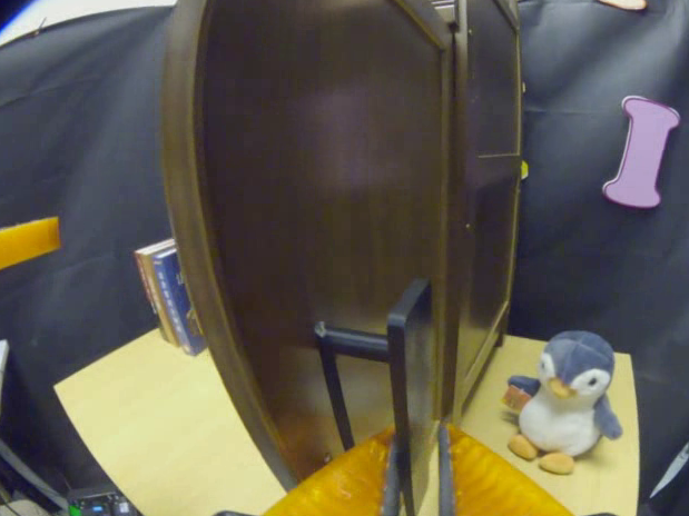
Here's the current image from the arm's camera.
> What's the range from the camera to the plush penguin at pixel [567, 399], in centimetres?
The camera is separated from the plush penguin at pixel [567, 399] by 34.6 cm.
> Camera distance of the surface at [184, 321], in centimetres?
The surface at [184, 321] sits 77.1 cm from the camera.
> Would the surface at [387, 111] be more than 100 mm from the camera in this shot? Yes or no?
Yes
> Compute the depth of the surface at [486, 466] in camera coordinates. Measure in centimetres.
Seen from the camera, the surface at [486, 466] lies at a depth of 9.3 cm.
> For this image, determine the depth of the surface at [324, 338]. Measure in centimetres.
The depth of the surface at [324, 338] is 15.2 cm.
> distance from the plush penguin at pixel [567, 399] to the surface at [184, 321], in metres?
The straight-line distance between the plush penguin at pixel [567, 399] and the surface at [184, 321] is 0.787 m.
